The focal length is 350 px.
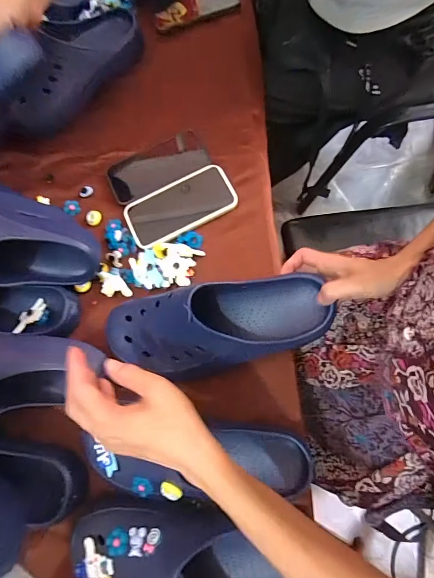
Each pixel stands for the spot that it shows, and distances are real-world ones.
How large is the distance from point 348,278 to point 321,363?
20.0cm

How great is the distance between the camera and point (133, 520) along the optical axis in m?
0.389

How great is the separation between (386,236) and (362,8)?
425 mm

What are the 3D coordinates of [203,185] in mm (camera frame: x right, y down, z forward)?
(-22, -164, 549)

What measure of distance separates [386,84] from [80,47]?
0.578 metres

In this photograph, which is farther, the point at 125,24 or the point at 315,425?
the point at 125,24

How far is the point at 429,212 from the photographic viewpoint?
2.330ft

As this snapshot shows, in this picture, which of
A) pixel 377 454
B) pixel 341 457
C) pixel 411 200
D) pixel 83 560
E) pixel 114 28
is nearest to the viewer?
pixel 83 560

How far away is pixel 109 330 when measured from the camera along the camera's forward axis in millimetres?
468

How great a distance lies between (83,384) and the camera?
0.960 ft

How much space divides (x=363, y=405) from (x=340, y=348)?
8.2 centimetres

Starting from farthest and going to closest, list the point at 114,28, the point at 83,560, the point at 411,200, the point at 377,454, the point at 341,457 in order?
the point at 411,200 → the point at 114,28 → the point at 341,457 → the point at 377,454 → the point at 83,560

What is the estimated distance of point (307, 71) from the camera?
0.698 m

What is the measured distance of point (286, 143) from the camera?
87.2cm

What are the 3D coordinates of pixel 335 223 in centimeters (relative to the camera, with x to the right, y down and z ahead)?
(25.0, -13.9, 73.9)

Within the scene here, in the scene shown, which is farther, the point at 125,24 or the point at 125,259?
the point at 125,24

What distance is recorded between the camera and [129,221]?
1.767 ft

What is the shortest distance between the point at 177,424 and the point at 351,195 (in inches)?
46.86

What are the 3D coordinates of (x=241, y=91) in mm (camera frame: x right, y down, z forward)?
(43, -344, 608)

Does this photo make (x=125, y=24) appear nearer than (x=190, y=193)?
No

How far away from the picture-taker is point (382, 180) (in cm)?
126.0

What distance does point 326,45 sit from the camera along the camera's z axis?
2.230 ft

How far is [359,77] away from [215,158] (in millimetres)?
371
